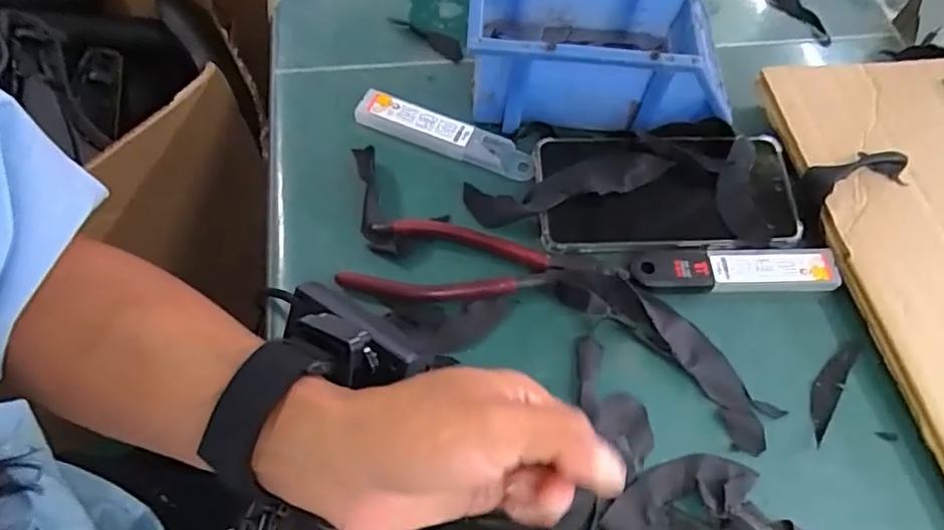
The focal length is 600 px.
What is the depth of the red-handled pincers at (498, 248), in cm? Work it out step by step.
Endpoints: (336, 273), (598, 288)
Physical size ~ 15.9 cm
Apparent size = sqrt((598 - 336)**2 + (288 - 273)**2) = 262 px
Depth = focal length * physical size / apparent size = 600 * 15.9 / 262 = 36.4 cm
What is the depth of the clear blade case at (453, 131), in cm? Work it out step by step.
Endpoints: (358, 102), (532, 167)
Physical size ~ 12.7 cm
Apparent size = sqrt((532 - 358)**2 + (167 - 102)**2) = 186 px
Depth = focal length * physical size / apparent size = 600 * 12.7 / 186 = 41.0 cm
